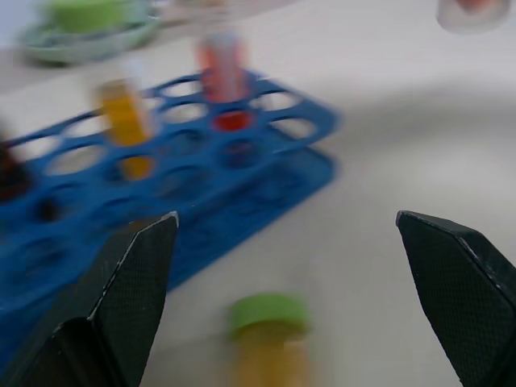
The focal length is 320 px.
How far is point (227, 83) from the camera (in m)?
0.206
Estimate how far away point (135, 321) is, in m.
0.068
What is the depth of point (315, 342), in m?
0.134
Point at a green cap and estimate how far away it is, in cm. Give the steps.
Position in the image: (269, 311)
Edges: (230, 313), (307, 310)
Span in pixels = √((307 - 230)² + (313 - 310)²) = 77 px
True span ≈ 3.0 cm
Depth = focal length · true span / span in pixels = 320 · 3.0 / 77 = 12.5 cm
